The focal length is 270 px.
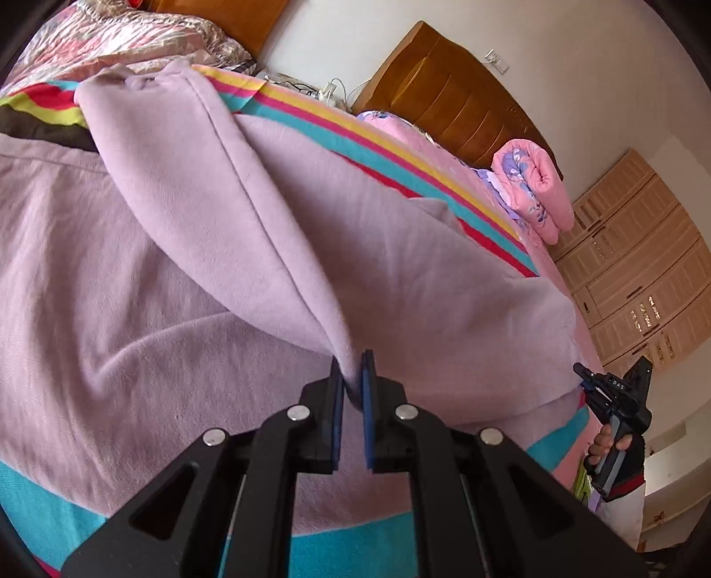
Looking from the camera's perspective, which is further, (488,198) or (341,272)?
(488,198)

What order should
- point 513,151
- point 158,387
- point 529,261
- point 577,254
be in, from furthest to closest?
point 577,254, point 513,151, point 529,261, point 158,387

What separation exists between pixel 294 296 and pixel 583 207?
303.1cm

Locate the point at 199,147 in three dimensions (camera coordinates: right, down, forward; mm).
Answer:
(-107, -101, 148)

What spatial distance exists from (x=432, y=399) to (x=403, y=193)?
9.62 inches

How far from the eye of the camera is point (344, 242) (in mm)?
177

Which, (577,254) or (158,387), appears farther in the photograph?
(577,254)

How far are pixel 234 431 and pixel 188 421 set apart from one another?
0.071ft

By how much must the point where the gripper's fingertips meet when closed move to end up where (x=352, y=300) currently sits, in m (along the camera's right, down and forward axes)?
(-0.001, -0.030, 0.037)

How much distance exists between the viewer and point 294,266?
0.416 ft

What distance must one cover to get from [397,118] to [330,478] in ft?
4.547

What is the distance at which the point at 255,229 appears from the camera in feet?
0.440

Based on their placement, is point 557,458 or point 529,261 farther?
point 529,261

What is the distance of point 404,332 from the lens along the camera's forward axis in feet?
0.586

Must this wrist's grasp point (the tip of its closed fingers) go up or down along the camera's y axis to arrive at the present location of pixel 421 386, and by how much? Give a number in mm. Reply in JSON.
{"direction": "down", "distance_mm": 24}

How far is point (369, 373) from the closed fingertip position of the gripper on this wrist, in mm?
29

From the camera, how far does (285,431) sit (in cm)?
6.8

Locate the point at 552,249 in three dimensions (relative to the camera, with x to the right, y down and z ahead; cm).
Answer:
(202.8, -44.4, 225.5)

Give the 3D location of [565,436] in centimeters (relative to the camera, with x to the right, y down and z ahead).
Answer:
(29.1, 19.8, 25.5)

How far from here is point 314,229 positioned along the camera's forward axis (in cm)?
17.3

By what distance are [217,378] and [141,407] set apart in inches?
1.61

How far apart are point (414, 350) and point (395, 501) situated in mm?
98

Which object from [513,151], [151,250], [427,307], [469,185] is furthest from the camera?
[513,151]

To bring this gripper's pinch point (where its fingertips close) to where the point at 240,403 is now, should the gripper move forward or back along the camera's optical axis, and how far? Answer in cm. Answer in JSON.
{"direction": "back", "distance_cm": 1.9}

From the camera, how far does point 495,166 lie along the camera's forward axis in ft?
4.681

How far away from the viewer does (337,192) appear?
0.594ft

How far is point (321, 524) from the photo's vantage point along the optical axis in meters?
0.093
